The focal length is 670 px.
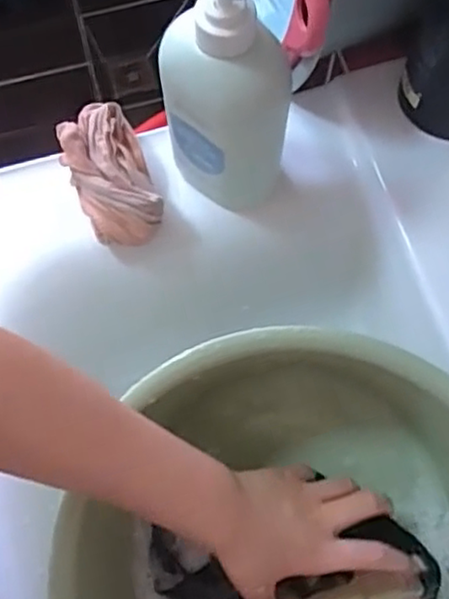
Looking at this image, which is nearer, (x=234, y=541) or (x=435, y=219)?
(x=234, y=541)

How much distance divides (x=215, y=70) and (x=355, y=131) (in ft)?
0.63

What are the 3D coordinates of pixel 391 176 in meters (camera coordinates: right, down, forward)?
(0.131, -0.099, 0.523)

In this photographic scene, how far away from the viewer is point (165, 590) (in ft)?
1.70

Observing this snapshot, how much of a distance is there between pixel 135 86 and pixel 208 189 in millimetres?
1235

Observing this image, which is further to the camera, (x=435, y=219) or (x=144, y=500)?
(x=435, y=219)

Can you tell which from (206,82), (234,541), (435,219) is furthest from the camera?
(435,219)

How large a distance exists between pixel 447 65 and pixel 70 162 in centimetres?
28.2

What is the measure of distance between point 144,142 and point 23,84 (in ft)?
4.10

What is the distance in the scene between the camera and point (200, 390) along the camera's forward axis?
0.52 meters

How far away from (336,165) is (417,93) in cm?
9.5

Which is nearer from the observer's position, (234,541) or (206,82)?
(206,82)

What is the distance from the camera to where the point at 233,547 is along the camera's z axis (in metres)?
0.44

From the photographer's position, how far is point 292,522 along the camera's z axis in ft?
1.51

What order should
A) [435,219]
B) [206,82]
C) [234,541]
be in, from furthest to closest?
[435,219] > [234,541] > [206,82]

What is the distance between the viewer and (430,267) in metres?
0.53

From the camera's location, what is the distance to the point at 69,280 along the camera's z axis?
1.750 ft

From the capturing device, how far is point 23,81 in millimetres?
1628

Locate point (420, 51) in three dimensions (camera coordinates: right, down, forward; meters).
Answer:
(0.140, -0.178, 0.464)

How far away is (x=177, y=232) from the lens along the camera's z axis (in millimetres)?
525

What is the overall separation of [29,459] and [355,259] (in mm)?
302

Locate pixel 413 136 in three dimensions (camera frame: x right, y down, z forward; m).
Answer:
(0.148, -0.130, 0.520)

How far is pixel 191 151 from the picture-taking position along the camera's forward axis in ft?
1.54
